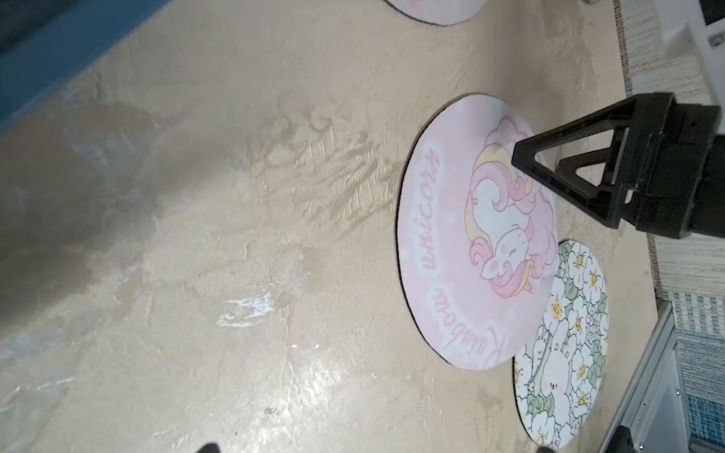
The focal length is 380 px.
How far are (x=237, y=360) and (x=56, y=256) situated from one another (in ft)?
0.23

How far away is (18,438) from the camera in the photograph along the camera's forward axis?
12.2 centimetres

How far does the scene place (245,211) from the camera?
16.2 centimetres

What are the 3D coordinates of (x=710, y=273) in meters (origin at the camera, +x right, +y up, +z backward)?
(0.449, -0.057, -0.445)

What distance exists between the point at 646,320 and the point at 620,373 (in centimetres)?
9.0

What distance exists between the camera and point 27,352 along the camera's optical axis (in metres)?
0.12

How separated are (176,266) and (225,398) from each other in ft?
0.18

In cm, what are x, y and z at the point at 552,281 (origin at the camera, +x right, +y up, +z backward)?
(16.0, -4.4, -30.2)

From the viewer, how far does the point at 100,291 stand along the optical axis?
0.440ft

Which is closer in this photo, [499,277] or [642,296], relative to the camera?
[499,277]

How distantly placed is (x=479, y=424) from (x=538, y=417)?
7.9 centimetres

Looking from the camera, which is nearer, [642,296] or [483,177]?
[483,177]

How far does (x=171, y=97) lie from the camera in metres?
0.15

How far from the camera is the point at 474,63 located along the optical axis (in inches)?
9.54

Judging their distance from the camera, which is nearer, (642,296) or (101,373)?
(101,373)

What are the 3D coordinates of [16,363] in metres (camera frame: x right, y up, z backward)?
(-0.105, -0.040, -0.123)

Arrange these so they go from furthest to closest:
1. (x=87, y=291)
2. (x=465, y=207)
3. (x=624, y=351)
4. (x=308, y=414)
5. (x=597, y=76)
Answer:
1. (x=624, y=351)
2. (x=597, y=76)
3. (x=465, y=207)
4. (x=308, y=414)
5. (x=87, y=291)

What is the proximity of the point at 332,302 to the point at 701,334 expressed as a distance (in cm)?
59.3

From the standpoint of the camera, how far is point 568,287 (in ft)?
1.05

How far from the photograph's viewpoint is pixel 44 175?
0.13 meters

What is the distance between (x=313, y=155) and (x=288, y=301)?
2.51 inches

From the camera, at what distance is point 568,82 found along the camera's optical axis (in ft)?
1.02

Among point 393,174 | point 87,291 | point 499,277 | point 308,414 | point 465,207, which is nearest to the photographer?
point 87,291
